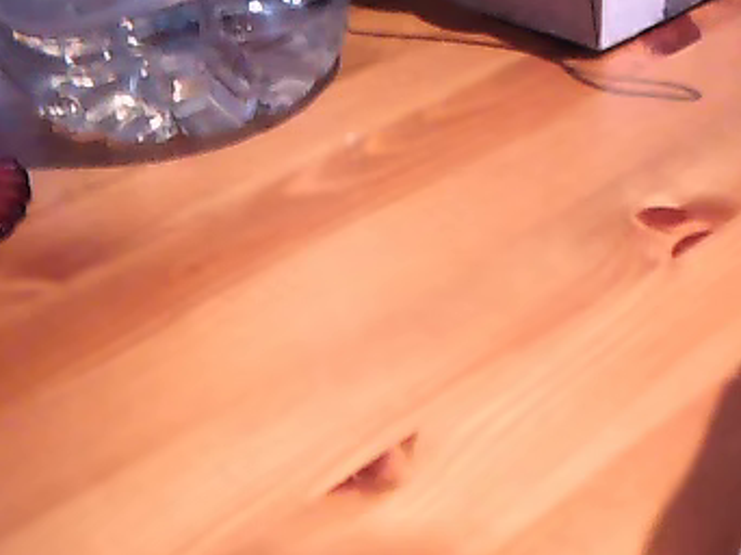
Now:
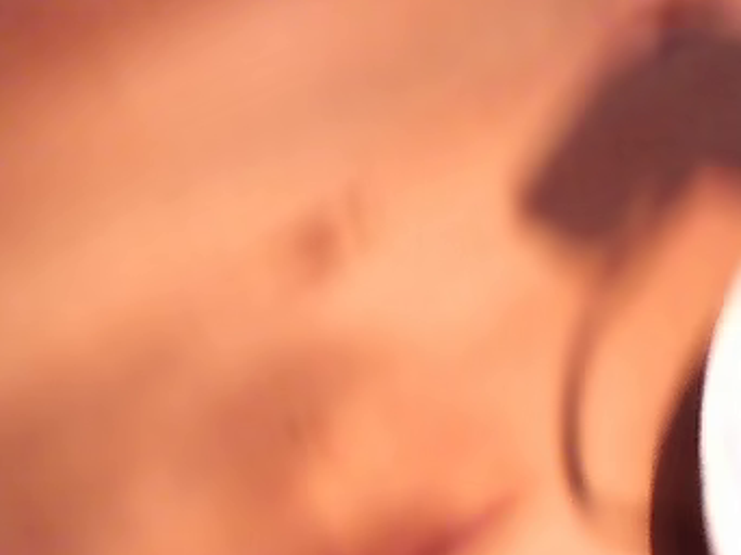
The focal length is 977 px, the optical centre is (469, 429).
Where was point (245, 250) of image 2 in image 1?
[314, 483]
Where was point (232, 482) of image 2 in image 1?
out of view
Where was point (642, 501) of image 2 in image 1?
out of view
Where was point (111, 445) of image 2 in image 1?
out of view
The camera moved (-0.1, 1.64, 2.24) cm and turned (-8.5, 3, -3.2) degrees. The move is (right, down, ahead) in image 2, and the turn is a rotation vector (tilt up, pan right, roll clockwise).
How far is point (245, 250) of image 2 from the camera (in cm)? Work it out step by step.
In image 1: (314, 483)
Lens distortion: small
Without the rotation = (314, 483) rotated by (8.5, -3, 3.2) degrees = (262, 327)
Shift in y = 327 − 250 = 77 px
Pixels from centre = 327 − 429 = -102 px
Depth = (focal length × move down − pixels from centre × move ahead) / shift = (977 × 1.64 − (-102) × 2.24) / 77 = (1602.28 − (-228.48)) / 77 = 1830.76 / 77 = 23.8 cm
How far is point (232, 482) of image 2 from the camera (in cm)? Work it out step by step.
In image 1: out of view, so can't triangulate
Estimated depth ≈ 20.2 cm
